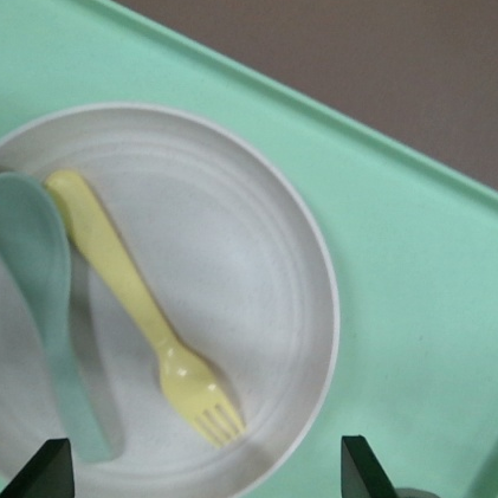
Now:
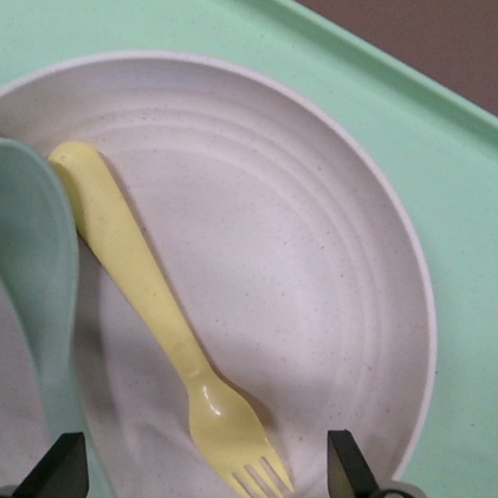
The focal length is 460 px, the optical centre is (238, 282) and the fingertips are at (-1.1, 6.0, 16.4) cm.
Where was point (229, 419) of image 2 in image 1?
[191, 377]
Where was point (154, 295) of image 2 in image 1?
[129, 284]
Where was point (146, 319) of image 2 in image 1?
[123, 302]
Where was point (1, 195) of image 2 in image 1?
[11, 215]
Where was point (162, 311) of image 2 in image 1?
[136, 296]
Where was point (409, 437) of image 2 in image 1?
[323, 382]
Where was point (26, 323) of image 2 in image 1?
[35, 314]
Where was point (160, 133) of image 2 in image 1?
[127, 159]
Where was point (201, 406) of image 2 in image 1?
[169, 367]
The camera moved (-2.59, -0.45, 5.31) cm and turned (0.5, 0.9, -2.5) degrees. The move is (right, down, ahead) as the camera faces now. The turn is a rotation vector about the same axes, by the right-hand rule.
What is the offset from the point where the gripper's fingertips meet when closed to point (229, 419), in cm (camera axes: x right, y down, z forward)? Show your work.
Match in image 1: (191, 377)
Lens distortion: small
Without the rotation = (191, 377) rotated by (-0.5, -0.9, 2.5) degrees = (179, 379)
Disparity in x = 179 − 229 = -50 px
Pixels from centre = 179 − 238 = -59 px
Depth = (focal length × move right − pixels from centre × move ahead) ÷ disparity = (460 × (-2.59) − (-59) × 5.31) ÷ (-50) = (-1191.4 − (-313.29)) ÷ (-50) = -878.11 ÷ (-50) = 17.6 cm
Right of the camera = (x − centre x) × depth ÷ focal length = (229 − 238) × 17.6 ÷ 460 = -0.3 cm
Down from the camera = (y − centre y) × depth ÷ focal length = (419 − 282) × 17.6 ÷ 460 = 5.2 cm
From the fingertips = (right, down, depth) − fingertips = (-0.3, 5.2, 17.6) − (-1.1, 6.0, 16.4) = (0.8, -0.8, 1.2) cm
If I closed now, would that point be between the fingertips? maybe
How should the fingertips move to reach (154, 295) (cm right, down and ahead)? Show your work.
Match in image 1: (129, 284)
Lens distortion: small
Without the rotation = (129, 284) rotated by (-0.5, -0.9, 2.5) degrees = (121, 283)
Disparity in x = 121 − 154 = -33 px
Pixels from centre = 121 − 238 = -117 px
Depth = (focal length × move right − pixels from centre × move ahead) ÷ disparity = (460 × (-2.59) − (-117) × 5.31) ÷ (-33) = (-1191.4 − (-621.27)) ÷ (-33) = -570.13 ÷ (-33) = 17.3 cm
Right of the camera = (x − centre x) × depth ÷ focal length = (154 − 238) × 17.3 ÷ 460 = -3.2 cm
Down from the camera = (y − centre y) × depth ÷ focal length = (295 − 282) × 17.3 ÷ 460 = 0.5 cm
From the fingertips = (right, down, depth) − fingertips = (-3.2, 0.5, 17.3) − (-1.1, 6.0, 16.4) = (-2.1, -5.5, 0.9) cm
If I closed now, would that point be between the fingertips? no
